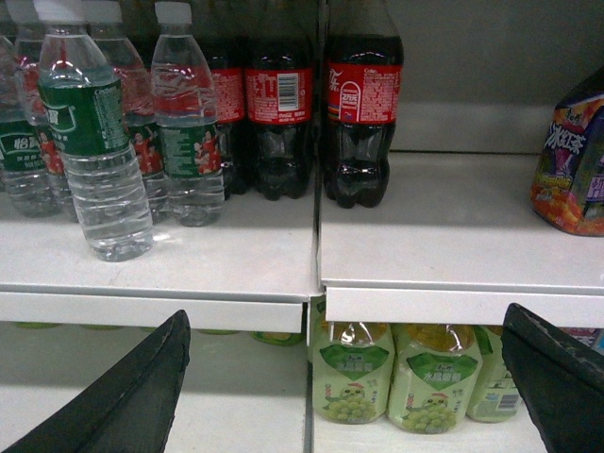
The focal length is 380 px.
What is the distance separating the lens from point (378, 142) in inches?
16.64

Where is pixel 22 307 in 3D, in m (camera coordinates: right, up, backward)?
(-0.263, -0.064, -0.343)

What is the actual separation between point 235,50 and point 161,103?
10.8cm

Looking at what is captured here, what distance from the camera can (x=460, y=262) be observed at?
1.187 ft

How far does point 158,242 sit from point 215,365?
0.266m

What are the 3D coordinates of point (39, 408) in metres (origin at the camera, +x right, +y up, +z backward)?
(-0.377, -0.238, -0.523)

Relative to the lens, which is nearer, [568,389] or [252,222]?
[568,389]

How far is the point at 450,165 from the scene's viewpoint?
58.6cm

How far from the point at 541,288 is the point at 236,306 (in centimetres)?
27.1

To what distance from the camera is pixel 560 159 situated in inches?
15.75

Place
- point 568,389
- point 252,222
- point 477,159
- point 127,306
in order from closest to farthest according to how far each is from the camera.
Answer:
point 568,389 → point 127,306 → point 252,222 → point 477,159

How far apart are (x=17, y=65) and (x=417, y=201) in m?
0.453

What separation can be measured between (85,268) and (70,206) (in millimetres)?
103

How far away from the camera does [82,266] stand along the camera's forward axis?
368mm

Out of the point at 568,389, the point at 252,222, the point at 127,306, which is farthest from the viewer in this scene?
the point at 252,222

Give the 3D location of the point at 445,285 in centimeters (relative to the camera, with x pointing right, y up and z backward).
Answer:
(12.0, -4.3, -33.4)

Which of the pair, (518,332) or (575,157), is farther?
(575,157)

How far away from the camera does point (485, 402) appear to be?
1.523 ft

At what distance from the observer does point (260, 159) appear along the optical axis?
0.470 meters

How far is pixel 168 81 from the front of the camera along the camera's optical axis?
36.3 cm

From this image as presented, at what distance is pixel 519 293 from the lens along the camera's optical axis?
0.332 meters

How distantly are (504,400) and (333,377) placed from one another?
0.212 meters
